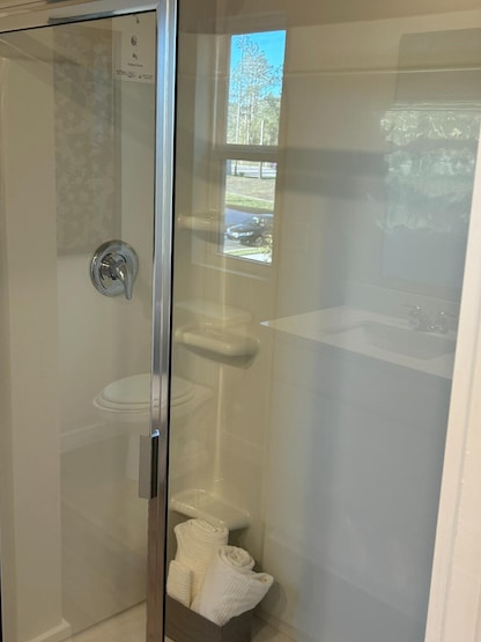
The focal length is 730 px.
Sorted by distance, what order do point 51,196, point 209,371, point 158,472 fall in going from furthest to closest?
point 209,371, point 51,196, point 158,472

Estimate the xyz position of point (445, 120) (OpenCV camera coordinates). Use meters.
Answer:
(0.48, -0.47, 1.72)

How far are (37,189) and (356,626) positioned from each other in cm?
153

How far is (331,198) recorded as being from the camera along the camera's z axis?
199cm

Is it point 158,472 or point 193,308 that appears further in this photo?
point 193,308

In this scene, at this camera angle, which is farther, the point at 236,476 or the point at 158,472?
the point at 236,476

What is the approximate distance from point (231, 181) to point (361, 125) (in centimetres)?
45

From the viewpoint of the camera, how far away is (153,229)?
1581 millimetres

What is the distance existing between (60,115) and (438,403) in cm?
122

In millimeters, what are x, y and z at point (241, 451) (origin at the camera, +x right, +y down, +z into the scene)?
(0, 422, 2363)

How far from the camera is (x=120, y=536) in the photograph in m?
2.14

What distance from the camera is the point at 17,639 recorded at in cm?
213

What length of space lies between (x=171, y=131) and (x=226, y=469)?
1312 millimetres

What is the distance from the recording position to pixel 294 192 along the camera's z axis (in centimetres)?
207

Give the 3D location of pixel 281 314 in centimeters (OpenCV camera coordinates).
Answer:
(12, -2, 218)

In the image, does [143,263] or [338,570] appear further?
[338,570]

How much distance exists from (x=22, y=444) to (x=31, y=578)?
42 cm

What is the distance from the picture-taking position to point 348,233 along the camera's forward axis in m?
1.97

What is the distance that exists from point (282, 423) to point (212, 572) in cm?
49

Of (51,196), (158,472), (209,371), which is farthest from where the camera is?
(209,371)

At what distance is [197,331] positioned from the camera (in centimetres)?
217

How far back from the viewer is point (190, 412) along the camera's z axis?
7.21 feet

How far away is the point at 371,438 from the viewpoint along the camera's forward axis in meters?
2.01
